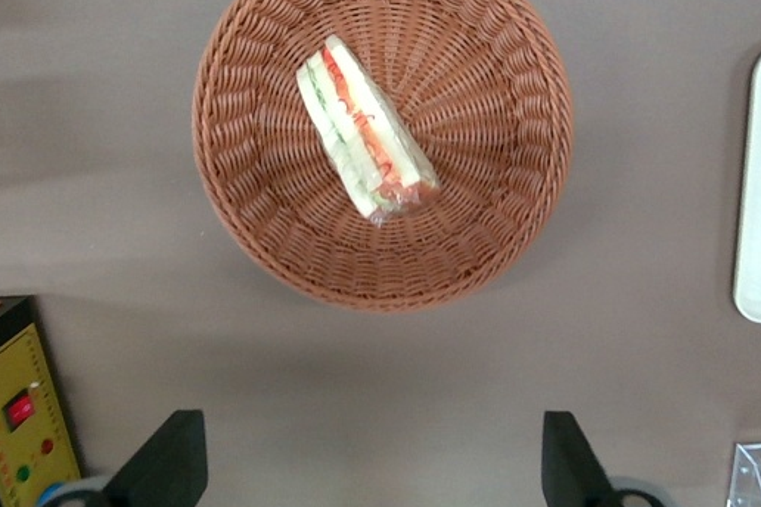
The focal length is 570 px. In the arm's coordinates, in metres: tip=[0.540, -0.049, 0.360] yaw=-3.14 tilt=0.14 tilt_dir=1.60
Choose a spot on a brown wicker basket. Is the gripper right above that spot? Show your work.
Brown wicker basket: pixel (441, 30)
Spot straight below the gripper: (399, 211)
Offset right in the image ≈ 0.033 m
Offset up in the image ≈ 0.119 m
Image right, in the arm's axes = (cos(yaw), sin(yaw)) = (cos(-3.14), sin(-3.14)) = (-1.000, -0.002)
Image up, in the arm's axes = (-sin(yaw), cos(yaw)) = (0.002, -1.000)
Move = offset right · image right + offset up · image up = 0.033 · (-1.000, -0.002) + 0.119 · (0.002, -1.000) = (-0.033, -0.119) m
Goal = tip + move = (0.540, -0.049) + (-0.033, -0.119) = (0.507, -0.168) m
Distance to move = √((-0.033)² + (-0.119)²) = 0.123 m
Lined up (within 0.02 m)? 0.123 ≥ 0.02, so no
